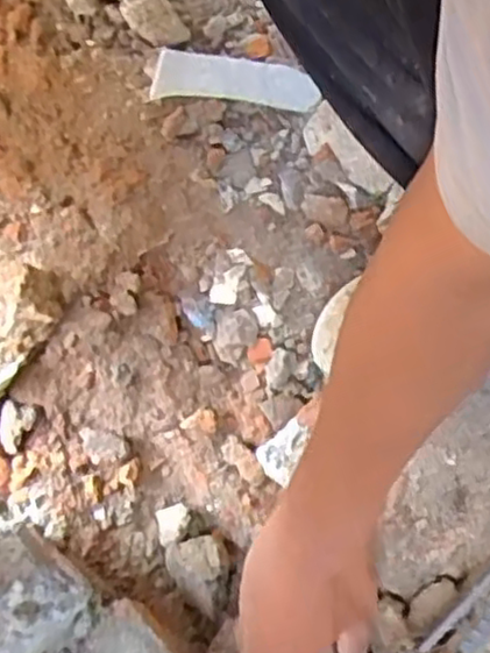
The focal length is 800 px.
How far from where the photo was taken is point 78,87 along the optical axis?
2.217ft

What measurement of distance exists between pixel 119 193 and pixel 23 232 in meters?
0.089

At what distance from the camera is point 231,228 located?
700mm

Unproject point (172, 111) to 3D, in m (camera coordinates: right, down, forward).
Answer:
(-0.060, -0.180, 0.668)

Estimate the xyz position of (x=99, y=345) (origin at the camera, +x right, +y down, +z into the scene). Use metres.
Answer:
(-0.118, 0.014, 0.686)

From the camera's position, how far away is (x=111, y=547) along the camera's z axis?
71.7 centimetres

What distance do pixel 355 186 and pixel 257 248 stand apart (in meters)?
0.102

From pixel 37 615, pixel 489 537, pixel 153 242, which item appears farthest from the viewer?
pixel 153 242

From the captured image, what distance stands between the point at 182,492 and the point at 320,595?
22.2 centimetres

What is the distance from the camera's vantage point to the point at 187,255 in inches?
27.69

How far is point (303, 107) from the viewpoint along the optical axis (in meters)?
0.678

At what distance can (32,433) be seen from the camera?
69.8cm

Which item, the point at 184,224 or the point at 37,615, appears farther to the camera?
the point at 184,224

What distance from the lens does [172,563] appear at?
2.337ft

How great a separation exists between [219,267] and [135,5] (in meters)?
0.230

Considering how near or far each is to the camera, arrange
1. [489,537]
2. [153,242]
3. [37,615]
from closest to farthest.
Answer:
[37,615]
[489,537]
[153,242]

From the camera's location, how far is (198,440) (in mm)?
725

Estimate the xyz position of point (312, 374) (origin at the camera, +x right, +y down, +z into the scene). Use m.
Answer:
(0.061, 0.042, 0.721)

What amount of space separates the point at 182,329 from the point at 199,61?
230 millimetres

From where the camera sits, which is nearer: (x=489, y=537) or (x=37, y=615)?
(x=37, y=615)

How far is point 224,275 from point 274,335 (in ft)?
0.228

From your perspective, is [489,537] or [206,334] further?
[206,334]

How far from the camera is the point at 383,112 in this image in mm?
389
